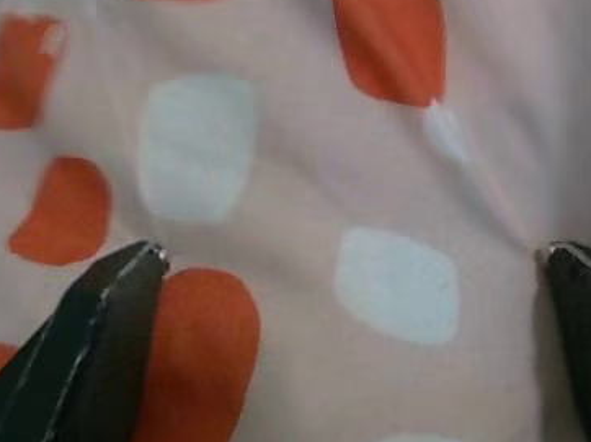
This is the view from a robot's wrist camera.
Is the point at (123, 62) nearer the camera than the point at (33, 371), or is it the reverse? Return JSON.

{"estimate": "point at (33, 371)"}

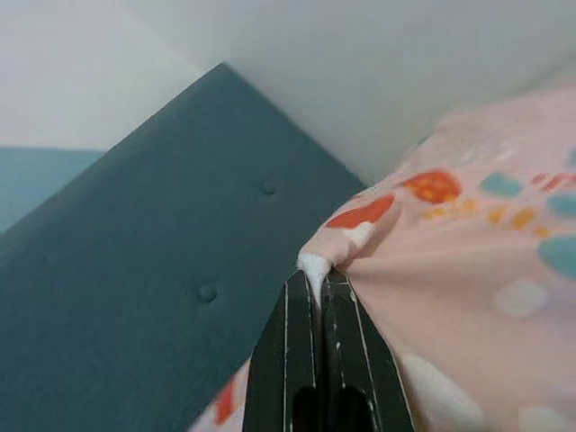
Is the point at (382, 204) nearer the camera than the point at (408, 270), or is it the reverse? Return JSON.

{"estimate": "point at (408, 270)"}

